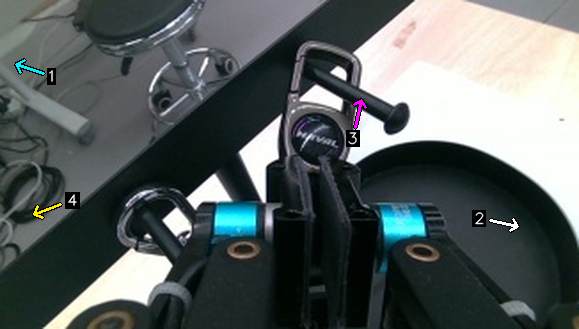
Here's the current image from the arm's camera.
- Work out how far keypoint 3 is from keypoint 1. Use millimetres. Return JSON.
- {"answer_mm": 2155}
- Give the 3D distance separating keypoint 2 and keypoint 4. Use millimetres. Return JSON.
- {"answer_mm": 1375}
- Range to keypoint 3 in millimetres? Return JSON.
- {"answer_mm": 107}
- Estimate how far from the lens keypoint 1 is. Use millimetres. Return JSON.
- {"answer_mm": 1760}
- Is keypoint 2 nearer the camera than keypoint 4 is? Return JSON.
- {"answer": true}
